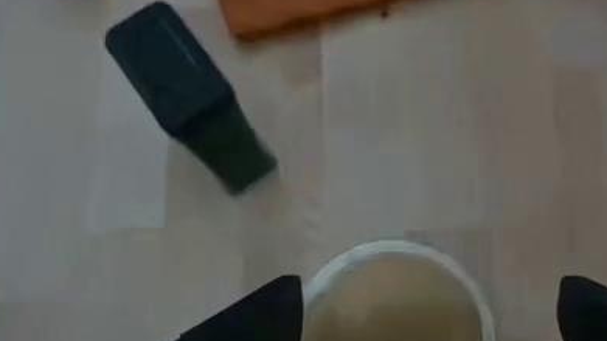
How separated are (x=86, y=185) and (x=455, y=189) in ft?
0.657

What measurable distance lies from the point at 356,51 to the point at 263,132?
7.2 centimetres

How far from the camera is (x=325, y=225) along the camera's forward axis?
0.264 meters

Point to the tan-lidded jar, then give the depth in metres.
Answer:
[398,340], 0.135 metres

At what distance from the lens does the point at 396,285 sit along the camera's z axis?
5.47 inches

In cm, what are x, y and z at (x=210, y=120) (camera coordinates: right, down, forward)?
(-3.6, -2.0, 21.1)

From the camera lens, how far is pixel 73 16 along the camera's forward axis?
33.5 cm

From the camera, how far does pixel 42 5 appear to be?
0.341 meters

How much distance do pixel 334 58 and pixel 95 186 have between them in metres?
0.150

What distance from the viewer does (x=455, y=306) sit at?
0.134 meters

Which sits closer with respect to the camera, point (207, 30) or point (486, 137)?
point (486, 137)

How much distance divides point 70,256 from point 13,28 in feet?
0.494

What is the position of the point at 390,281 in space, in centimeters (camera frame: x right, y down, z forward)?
(2.5, 3.2, 14.0)

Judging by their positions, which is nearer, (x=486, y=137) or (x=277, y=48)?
(x=486, y=137)

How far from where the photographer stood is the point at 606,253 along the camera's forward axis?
0.769 feet

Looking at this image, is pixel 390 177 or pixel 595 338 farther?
pixel 390 177

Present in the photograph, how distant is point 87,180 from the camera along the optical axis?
29.4cm

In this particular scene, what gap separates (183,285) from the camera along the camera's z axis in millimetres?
265
